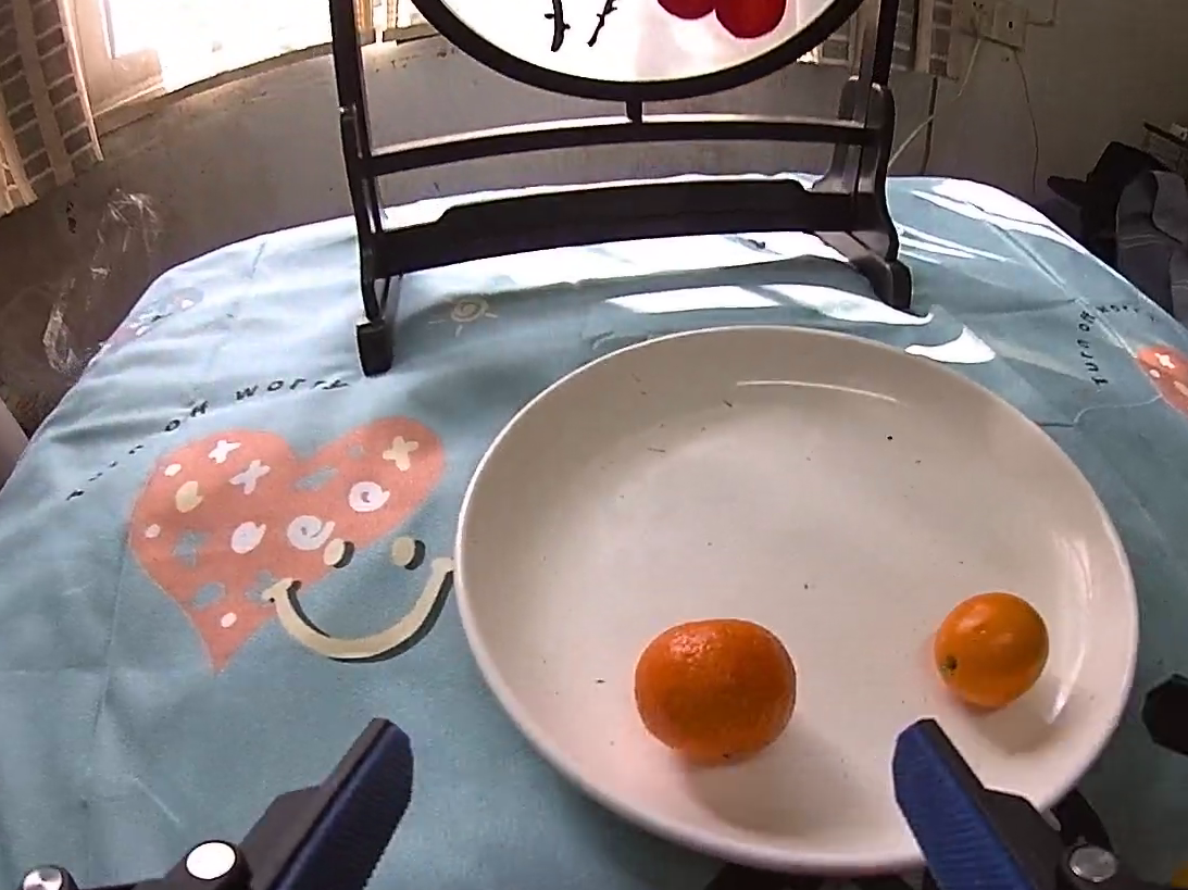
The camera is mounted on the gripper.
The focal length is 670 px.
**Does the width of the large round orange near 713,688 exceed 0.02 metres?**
Yes.

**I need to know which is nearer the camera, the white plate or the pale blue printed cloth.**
pale blue printed cloth

